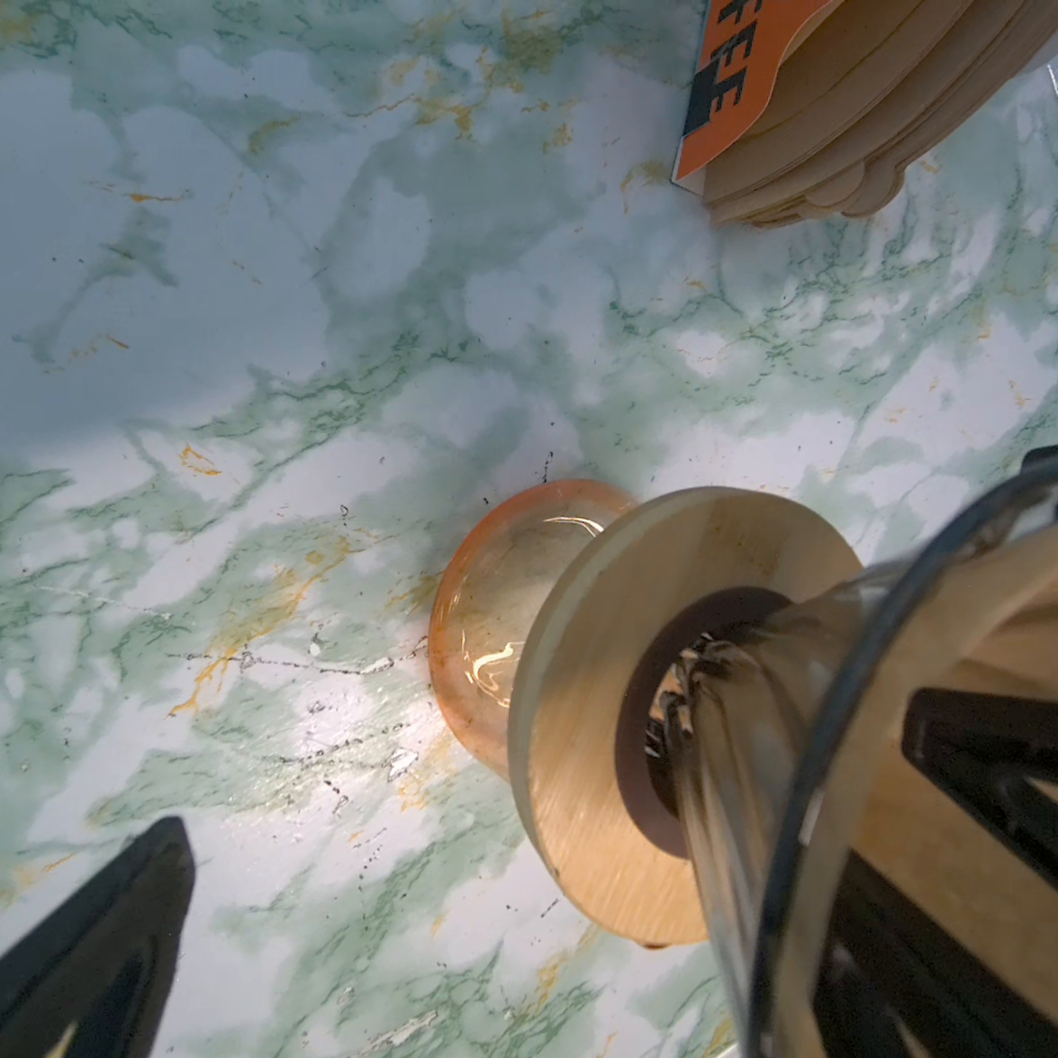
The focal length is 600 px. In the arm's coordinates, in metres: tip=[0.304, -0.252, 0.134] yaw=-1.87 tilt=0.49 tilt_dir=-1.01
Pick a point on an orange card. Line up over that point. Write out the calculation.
Orange card: pixel (746, 88)
Going straight down, the gripper lands at: (358, 624)
Gap right in the picture ≈ 0.124 m
Gap up in the picture ≈ 0.166 m
Picture right, in the arm's axes = (cos(yaw), sin(yaw)) = (cos(-1.87), sin(-1.87)) = (-0.295, -0.956)
Picture up, in the arm's axes = (-sin(yaw), cos(yaw)) = (0.956, -0.295)
Move = gap right · picture right + gap up · picture up = 0.124 · (-0.295, -0.956) + 0.166 · (0.956, -0.295) = (0.122, -0.168) m
New position = tip + move = (0.304, -0.252) + (0.122, -0.168) = (0.426, -0.420) m
Distance to move = √(0.122² + (-0.168)²) = 0.208 m
Already lined up (within 0.02 m)? 0.208 ≥ 0.02, so no
